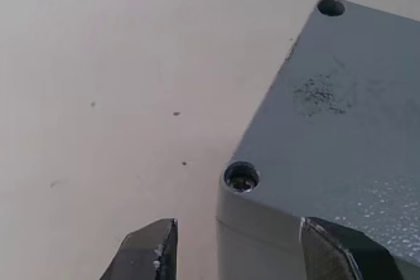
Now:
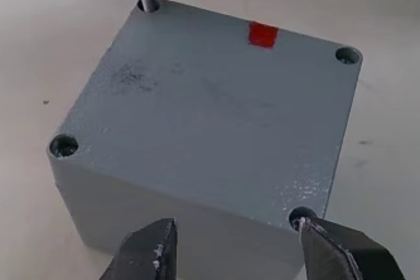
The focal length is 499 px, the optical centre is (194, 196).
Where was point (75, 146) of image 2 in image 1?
[252, 178]
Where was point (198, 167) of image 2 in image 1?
[414, 216]
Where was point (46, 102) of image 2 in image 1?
[177, 114]
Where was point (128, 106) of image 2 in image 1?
[315, 131]
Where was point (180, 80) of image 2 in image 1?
[379, 101]
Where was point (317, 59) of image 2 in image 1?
out of view
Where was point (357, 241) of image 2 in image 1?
on the gripper
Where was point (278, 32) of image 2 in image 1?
out of view
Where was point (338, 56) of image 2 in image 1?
out of view
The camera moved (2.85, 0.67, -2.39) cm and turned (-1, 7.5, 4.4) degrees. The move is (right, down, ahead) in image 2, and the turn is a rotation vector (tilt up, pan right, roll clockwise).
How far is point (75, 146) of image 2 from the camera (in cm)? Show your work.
In image 1: (252, 178)
Lens distortion: small
Corrected for the turn = (252, 178) rotated by (1, -7.5, -4.4) degrees = (185, 168)
Disparity in x = 185 - 75 = 110 px
Pixels from centre = 185 - 194 = -9 px
Depth = (focal length · move right - pixels from centre · move ahead) / disparity = (499 · 2.85 - (-9) · (-2.39)) / 110 = (1422.15 - 21.51) / 110 = 1400.64 / 110 = 12.7 cm
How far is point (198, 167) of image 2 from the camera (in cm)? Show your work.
In image 1: (414, 216)
Lens distortion: small
Corrected for the turn = (414, 216) rotated by (1, -7.5, -4.4) degrees = (340, 193)
Disparity in x = 340 - 198 = 142 px
Pixels from centre = 340 - 194 = 146 px
Depth = (focal length · move right - pixels from centre · move ahead) / disparity = (499 · 2.85 - 146 · (-2.39)) / 142 = (1422.15 - (-348.94)) / 142 = 1771.09 / 142 = 12.5 cm
